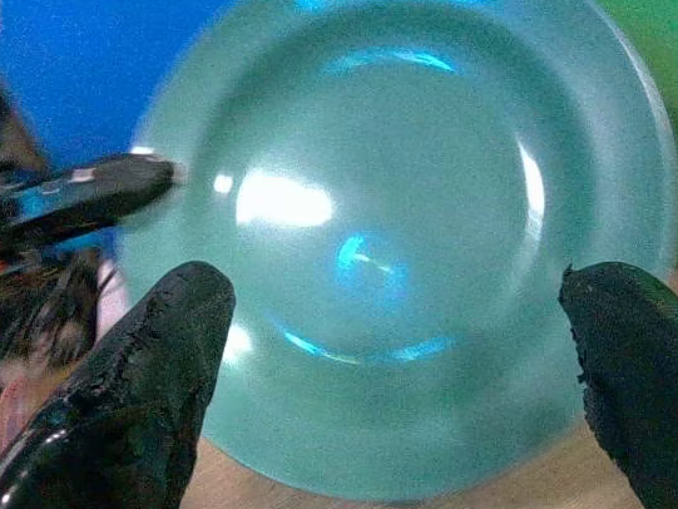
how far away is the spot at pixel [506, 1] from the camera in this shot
~18.1 centimeters.
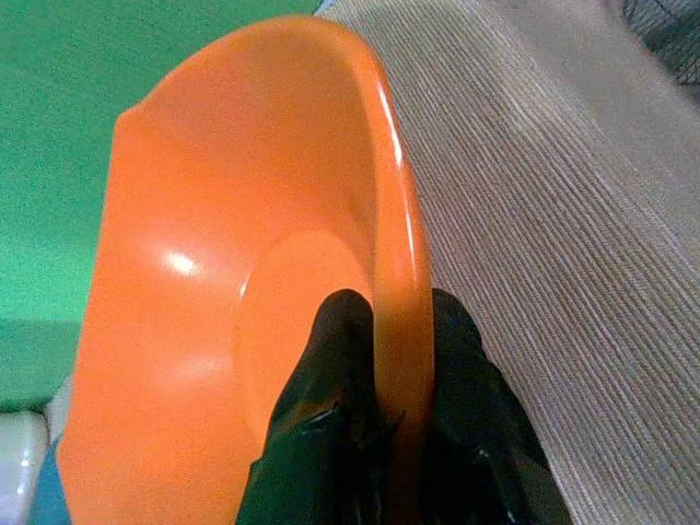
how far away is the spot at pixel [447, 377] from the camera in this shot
~6.4 centimeters.
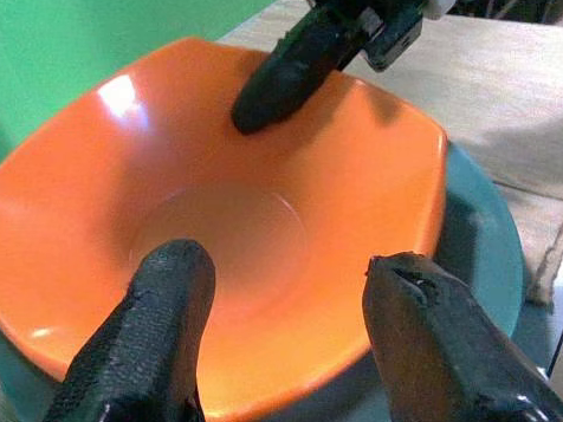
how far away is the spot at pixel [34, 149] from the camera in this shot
~25.2 centimeters.
